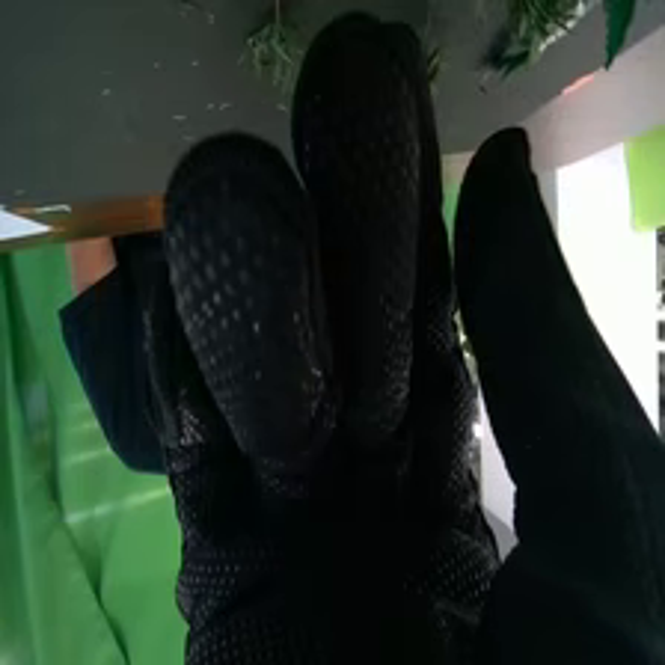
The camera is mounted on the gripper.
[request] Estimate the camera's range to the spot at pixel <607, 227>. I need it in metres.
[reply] Approximately 2.237 metres.
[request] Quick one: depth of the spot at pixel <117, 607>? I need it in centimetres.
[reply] Approximately 122.3 centimetres.
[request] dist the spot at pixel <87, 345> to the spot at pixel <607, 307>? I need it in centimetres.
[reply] Approximately 286.2 centimetres.
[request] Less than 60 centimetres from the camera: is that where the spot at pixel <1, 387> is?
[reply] No.
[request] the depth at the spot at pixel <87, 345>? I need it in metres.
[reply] Approximately 0.655 metres.
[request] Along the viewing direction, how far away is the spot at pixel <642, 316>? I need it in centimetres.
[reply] Approximately 232.7 centimetres.
